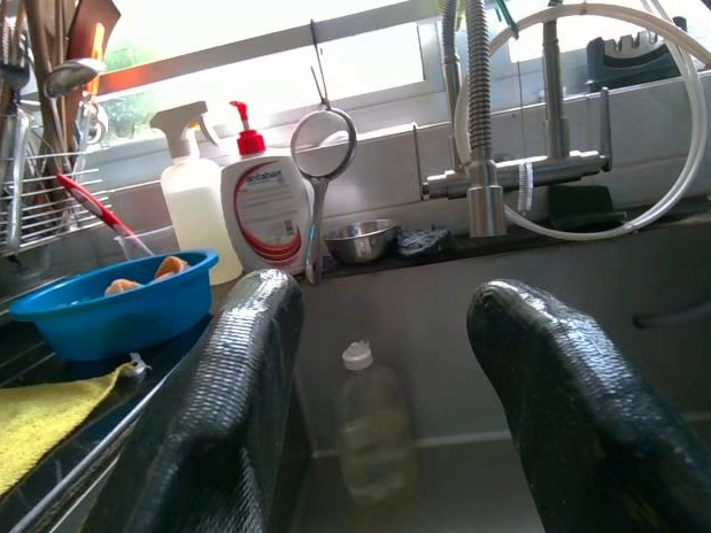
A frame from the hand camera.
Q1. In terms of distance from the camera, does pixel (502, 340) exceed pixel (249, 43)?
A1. No

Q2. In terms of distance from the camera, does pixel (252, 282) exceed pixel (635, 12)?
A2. No

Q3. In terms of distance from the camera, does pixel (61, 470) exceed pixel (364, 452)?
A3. No

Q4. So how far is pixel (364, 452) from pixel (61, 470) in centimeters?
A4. ~31.2 centimeters

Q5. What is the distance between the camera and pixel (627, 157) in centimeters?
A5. ~49.1 centimeters

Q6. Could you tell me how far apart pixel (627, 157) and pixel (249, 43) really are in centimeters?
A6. ~44.6 centimeters

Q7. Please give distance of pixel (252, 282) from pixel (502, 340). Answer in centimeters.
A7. ~5.0 centimeters

